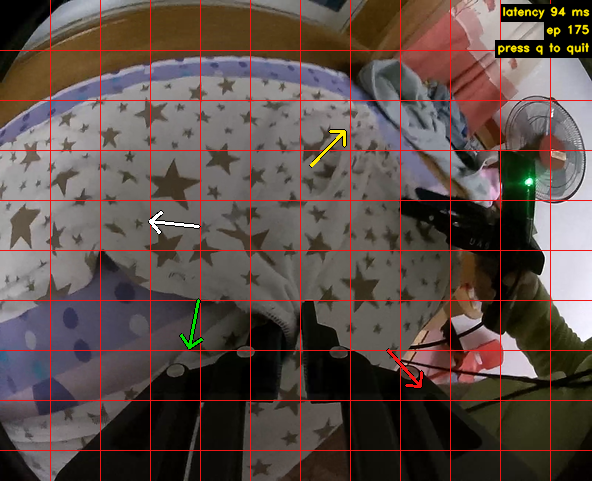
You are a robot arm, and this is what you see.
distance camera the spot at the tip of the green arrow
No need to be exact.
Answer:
Around 0.10 meters
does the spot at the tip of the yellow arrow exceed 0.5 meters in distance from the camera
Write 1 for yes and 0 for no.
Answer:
0
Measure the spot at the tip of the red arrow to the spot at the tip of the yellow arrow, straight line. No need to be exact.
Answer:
Around 0.26 meters
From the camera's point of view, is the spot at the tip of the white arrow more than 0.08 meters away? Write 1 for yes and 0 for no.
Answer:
1
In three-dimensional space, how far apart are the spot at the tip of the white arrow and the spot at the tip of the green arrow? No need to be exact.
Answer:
Around 0.08 meters
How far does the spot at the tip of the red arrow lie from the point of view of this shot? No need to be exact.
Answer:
Around 0.06 meters
